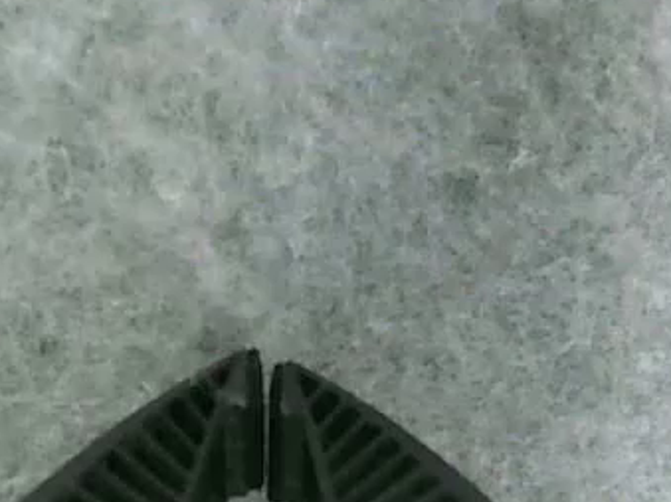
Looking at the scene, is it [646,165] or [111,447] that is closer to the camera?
[111,447]

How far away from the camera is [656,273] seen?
149mm

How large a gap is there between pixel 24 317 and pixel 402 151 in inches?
2.36

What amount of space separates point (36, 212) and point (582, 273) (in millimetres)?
84

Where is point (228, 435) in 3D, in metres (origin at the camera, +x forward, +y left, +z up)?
(0.110, 0.013, -0.023)

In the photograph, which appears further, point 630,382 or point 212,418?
point 630,382

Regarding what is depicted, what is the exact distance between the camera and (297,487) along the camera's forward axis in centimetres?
11.2

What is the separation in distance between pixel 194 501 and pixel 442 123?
70mm

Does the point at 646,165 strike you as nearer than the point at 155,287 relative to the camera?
No

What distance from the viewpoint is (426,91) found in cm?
13.8

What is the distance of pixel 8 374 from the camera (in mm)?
122

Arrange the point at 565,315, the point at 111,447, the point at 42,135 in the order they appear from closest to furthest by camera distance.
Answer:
1. the point at 111,447
2. the point at 42,135
3. the point at 565,315

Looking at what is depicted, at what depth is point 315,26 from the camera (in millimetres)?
133

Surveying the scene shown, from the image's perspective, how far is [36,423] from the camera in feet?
0.404

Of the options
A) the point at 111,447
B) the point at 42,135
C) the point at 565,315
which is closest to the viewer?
the point at 111,447

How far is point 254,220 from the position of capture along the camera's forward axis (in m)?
0.131

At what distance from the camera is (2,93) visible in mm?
122

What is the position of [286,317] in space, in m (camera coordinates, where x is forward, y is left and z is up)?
(0.132, 0.007, -0.010)

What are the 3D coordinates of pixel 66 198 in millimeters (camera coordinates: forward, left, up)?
(124, 37, 7)

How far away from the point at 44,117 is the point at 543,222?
7.7 centimetres

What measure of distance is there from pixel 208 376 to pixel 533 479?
0.191 feet

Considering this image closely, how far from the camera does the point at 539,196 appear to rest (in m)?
0.143

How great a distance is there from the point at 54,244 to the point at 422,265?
0.054m
